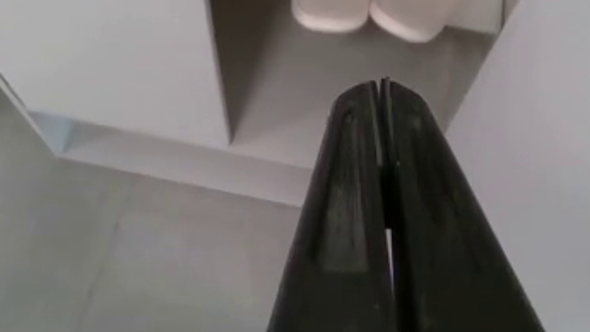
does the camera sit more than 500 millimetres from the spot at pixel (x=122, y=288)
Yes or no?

yes

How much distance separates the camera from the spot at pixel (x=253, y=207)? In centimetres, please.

88 centimetres

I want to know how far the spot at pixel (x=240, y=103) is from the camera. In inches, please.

30 inches

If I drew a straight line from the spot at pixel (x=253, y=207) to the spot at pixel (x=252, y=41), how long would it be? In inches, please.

10 inches

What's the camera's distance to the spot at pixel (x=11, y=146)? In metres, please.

0.91 metres

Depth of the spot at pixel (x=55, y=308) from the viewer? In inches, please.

33 inches

